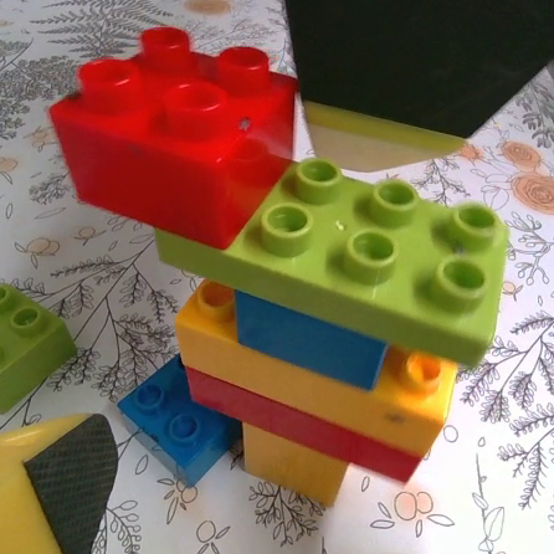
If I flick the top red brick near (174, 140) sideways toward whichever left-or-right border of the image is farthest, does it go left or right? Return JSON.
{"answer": "right"}
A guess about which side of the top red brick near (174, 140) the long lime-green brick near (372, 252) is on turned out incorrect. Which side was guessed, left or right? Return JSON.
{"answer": "left"}
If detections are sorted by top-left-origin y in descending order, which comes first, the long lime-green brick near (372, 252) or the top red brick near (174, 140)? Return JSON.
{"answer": "the long lime-green brick"}
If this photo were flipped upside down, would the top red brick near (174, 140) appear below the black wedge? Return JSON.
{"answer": "no"}
